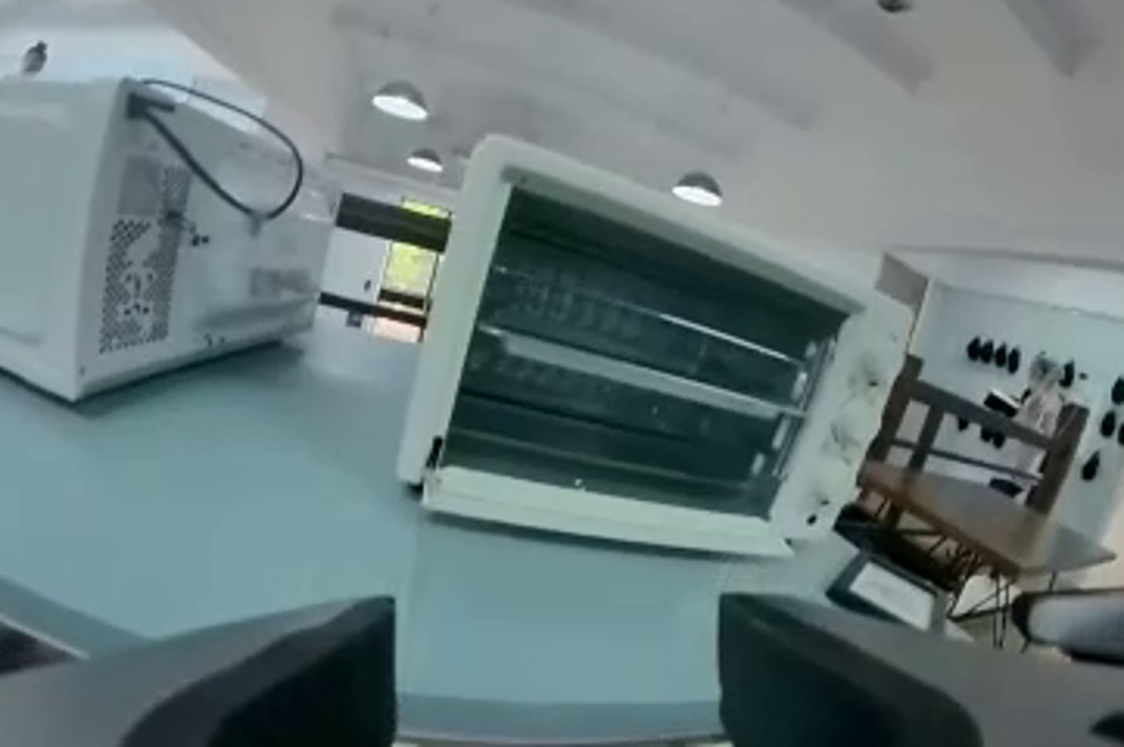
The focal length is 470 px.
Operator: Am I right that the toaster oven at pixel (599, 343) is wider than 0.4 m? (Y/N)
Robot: N.
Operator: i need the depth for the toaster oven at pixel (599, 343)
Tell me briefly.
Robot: About 0.356 m.
